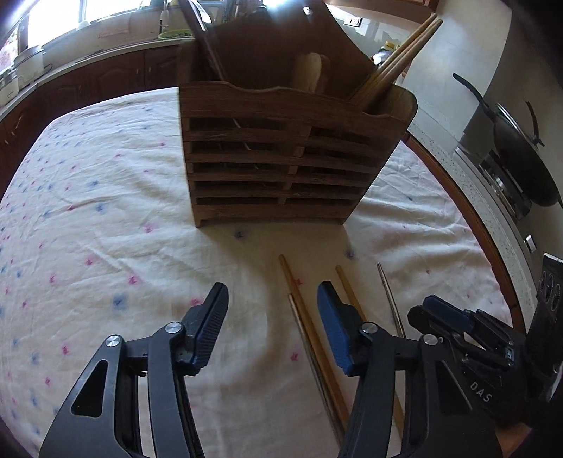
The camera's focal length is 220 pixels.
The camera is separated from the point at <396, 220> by 22.7 cm.
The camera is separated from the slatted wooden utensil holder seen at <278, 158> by 13.1 cm.
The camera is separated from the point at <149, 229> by 16.0 cm.
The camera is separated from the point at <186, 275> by 14.6 cm.
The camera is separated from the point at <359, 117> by 11.0 cm.
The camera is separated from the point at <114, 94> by 75.4 cm.
